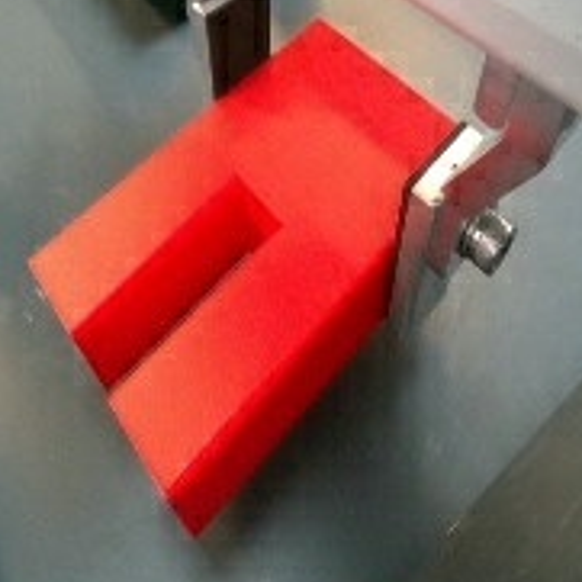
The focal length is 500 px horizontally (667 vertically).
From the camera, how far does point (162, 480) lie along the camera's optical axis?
0.103 m

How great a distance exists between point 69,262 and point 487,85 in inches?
4.17

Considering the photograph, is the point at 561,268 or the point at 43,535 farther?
the point at 561,268

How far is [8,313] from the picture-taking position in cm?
17.3

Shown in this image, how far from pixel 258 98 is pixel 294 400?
0.232 ft

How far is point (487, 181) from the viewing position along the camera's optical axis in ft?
0.348

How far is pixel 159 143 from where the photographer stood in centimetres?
20.7

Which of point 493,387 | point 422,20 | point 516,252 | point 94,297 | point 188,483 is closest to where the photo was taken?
point 188,483

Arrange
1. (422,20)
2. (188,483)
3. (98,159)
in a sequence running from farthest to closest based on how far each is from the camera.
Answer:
(422,20) > (98,159) > (188,483)

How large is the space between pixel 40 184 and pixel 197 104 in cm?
6.8

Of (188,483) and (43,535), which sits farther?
(43,535)

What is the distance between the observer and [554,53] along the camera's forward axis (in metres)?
0.065

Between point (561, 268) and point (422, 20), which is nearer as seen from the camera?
point (561, 268)

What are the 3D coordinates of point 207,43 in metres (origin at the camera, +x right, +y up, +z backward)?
(-0.024, 0.053, -0.145)

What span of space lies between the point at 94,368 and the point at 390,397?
8.3cm

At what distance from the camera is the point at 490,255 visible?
11.4cm

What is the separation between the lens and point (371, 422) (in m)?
0.145

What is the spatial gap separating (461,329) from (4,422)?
0.144 meters

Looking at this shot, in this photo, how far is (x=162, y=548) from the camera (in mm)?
134

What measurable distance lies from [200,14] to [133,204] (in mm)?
44

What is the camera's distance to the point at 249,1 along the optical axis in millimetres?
147

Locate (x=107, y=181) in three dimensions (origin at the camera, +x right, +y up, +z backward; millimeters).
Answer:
(-72, 32, -199)

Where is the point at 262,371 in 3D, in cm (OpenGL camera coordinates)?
(-0.6, -1.4, -11.2)
